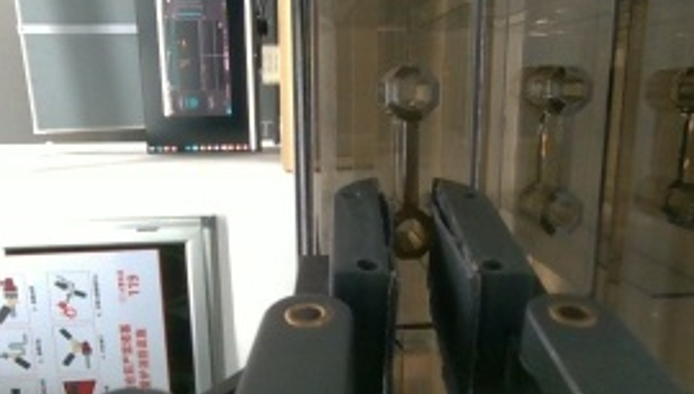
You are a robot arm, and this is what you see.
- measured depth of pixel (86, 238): 4.5 feet
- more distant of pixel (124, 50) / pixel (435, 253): Pixel (124, 50)
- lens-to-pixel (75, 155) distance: 5.7 feet
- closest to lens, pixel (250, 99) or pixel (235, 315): Pixel (235, 315)
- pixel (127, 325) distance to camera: 4.7 feet
